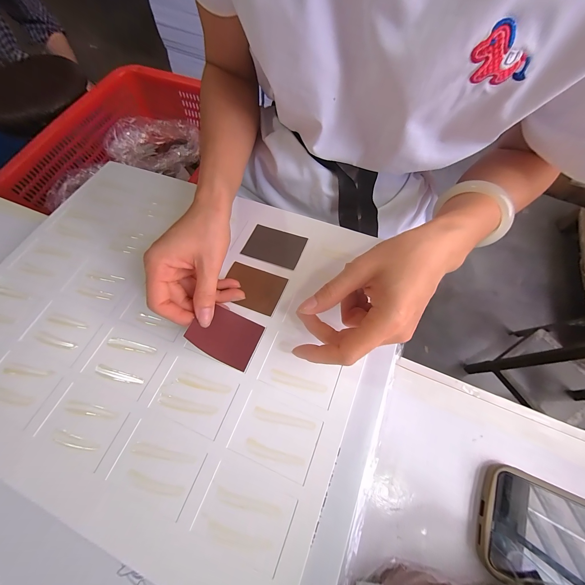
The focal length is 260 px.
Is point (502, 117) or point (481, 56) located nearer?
point (481, 56)

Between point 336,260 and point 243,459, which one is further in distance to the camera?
point 336,260

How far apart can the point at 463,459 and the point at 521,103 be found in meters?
0.293

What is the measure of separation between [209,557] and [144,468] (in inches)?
3.32

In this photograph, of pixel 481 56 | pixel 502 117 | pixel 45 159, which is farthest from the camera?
pixel 45 159

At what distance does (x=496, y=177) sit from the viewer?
0.259 m

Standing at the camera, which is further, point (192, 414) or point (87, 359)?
point (87, 359)

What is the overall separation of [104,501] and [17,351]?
17.7 centimetres

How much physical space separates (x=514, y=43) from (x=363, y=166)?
14.6cm

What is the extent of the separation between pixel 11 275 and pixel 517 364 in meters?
1.156

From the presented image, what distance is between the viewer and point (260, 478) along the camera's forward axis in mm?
213

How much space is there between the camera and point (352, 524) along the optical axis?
19.9cm

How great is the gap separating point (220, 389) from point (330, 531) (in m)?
0.140

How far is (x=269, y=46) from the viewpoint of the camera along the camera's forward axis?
198mm

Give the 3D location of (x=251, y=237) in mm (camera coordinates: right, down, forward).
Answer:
(-50, -68, 318)

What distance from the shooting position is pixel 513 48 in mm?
155

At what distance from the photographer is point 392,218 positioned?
335 millimetres

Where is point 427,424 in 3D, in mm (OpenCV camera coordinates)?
(132, 129, 254)

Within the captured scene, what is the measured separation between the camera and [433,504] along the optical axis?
9.00 inches

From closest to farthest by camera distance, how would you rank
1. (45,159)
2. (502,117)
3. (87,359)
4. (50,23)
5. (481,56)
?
(481,56) < (502,117) < (87,359) < (45,159) < (50,23)

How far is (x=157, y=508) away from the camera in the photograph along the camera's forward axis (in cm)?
20.7

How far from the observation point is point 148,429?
23.1 cm

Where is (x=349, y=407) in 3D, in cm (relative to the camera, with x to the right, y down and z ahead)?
(5.1, 10.3, 23.3)
